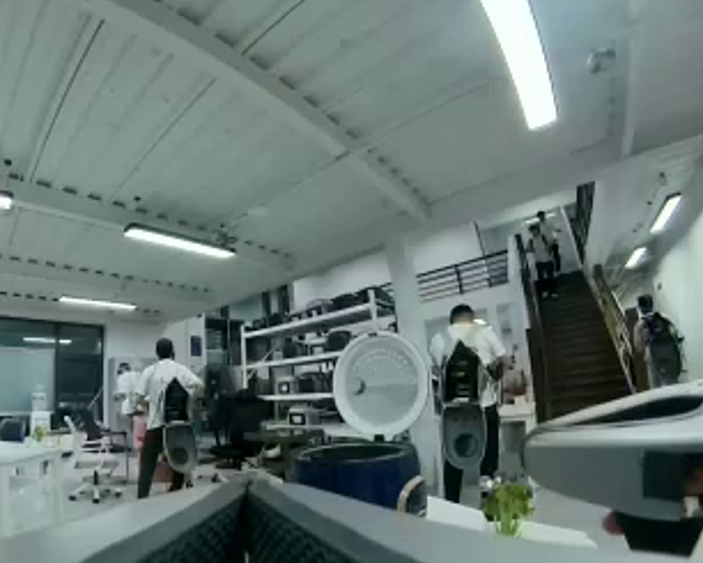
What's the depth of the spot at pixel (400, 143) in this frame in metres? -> 2.84 meters
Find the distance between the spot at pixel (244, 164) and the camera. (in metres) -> 2.68 meters
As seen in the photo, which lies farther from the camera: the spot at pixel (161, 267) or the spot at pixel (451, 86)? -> the spot at pixel (161, 267)
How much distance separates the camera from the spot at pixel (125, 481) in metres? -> 3.06 meters
